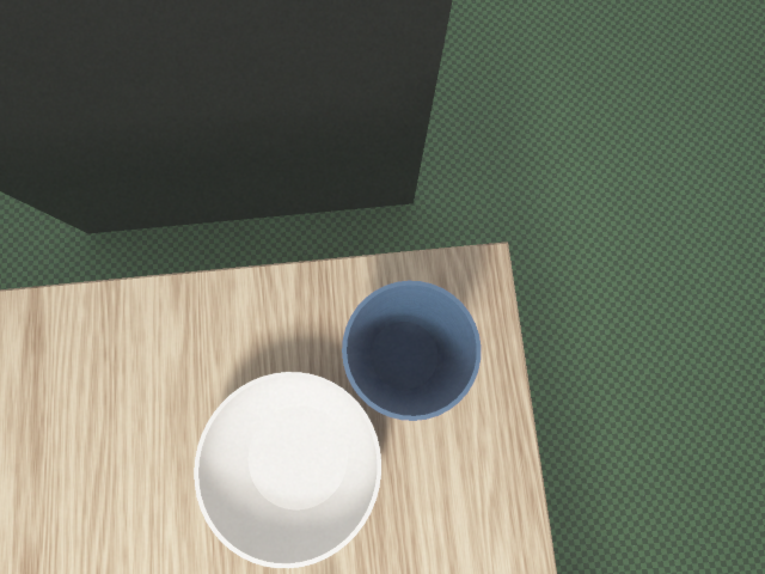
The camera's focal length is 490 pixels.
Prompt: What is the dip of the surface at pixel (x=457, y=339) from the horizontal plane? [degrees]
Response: 82

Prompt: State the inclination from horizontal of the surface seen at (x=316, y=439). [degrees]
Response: 0

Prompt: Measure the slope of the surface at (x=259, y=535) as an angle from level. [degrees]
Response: 60

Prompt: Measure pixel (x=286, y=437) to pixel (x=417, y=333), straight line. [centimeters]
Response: 13.8

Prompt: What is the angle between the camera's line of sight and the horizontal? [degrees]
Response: 80

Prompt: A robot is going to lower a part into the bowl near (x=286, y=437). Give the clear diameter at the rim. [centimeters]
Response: 13.0

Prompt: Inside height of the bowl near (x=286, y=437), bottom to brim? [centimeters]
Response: 4.4

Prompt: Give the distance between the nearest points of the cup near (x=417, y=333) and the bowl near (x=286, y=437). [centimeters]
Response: 1.4

